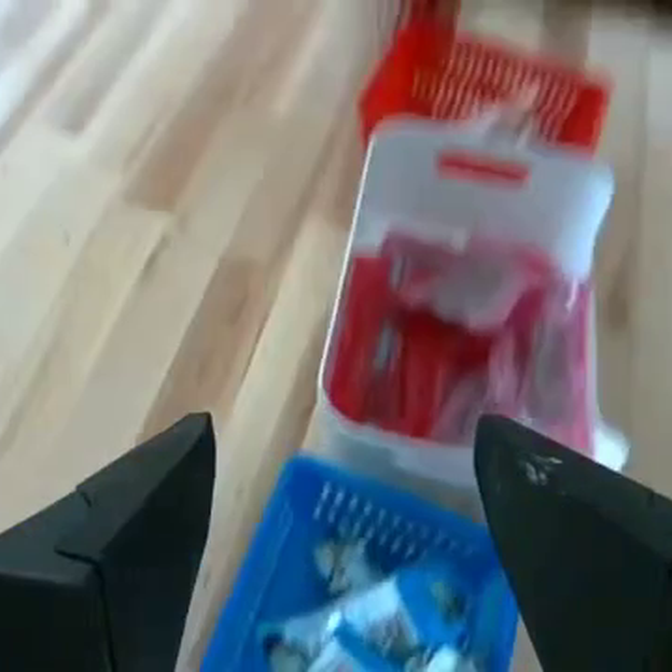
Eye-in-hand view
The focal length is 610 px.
- How far above or below the gripper's pointing line does the blue basket at pixel x=327, y=504 sit in the in-hand camera in centimetres?
= down: 12.0
- find the forward offset of the blue basket at pixel x=327, y=504 from the fingertips along the gripper's axis
Measure in centimetres.
= 15.3
